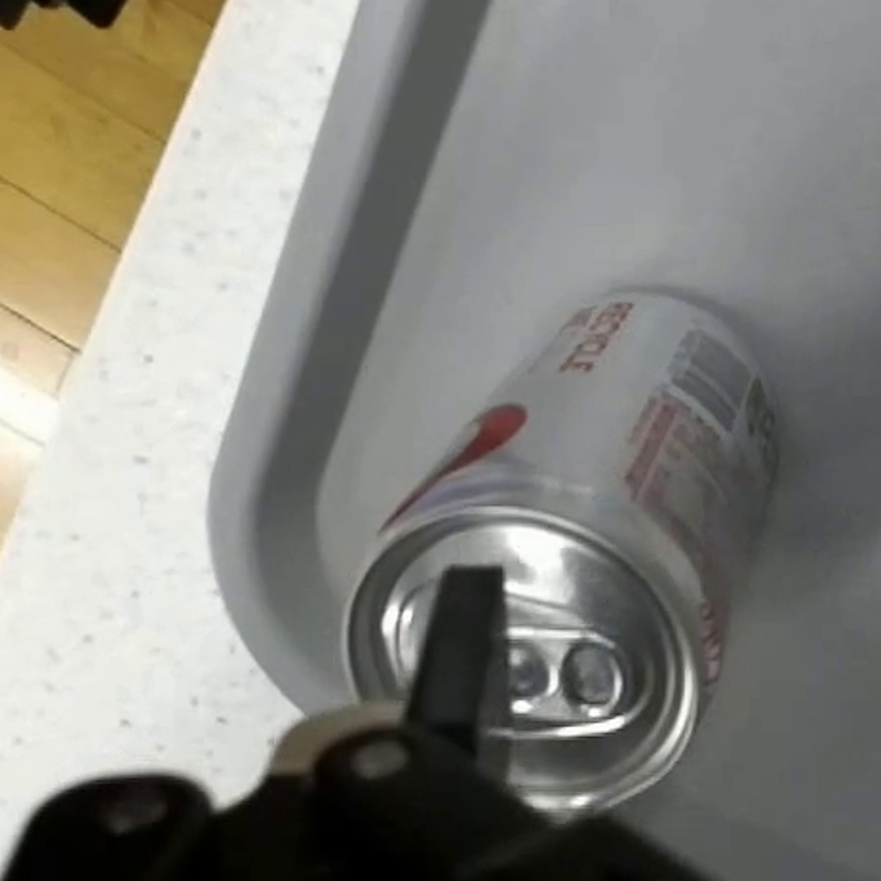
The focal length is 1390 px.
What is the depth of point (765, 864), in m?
0.334
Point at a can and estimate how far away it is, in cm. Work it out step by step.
Location: (611, 451)
Endpoints: (449, 451), (728, 626)
Apparent size = √((728 − 449)² + (626 − 451)²) = 329 px
Actual size ≈ 5.1 cm
Distance = focal length × actual size ÷ apparent size = 1390 × 5.1 ÷ 329 = 21.5 cm
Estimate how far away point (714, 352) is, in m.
0.268
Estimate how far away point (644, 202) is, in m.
0.282
